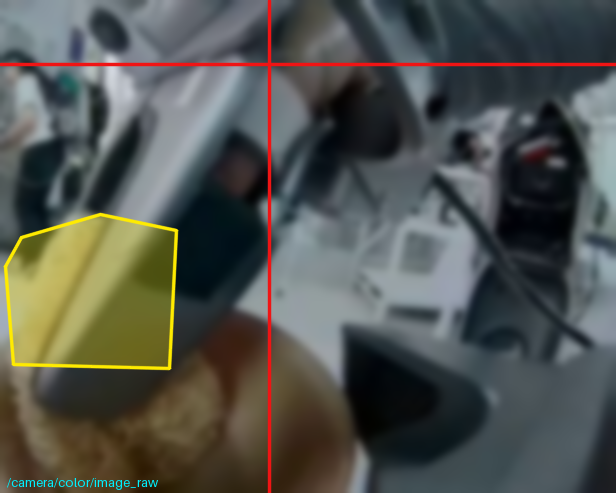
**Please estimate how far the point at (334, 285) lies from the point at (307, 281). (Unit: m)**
0.2 meters

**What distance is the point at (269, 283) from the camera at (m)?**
2.3 meters

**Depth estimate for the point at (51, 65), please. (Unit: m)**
1.8 meters

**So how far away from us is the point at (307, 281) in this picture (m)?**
2.5 meters

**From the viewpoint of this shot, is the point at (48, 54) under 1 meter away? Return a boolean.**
false

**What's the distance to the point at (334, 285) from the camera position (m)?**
2.6 meters

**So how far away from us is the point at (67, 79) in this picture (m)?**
2.0 meters

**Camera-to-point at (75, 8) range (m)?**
2.0 meters

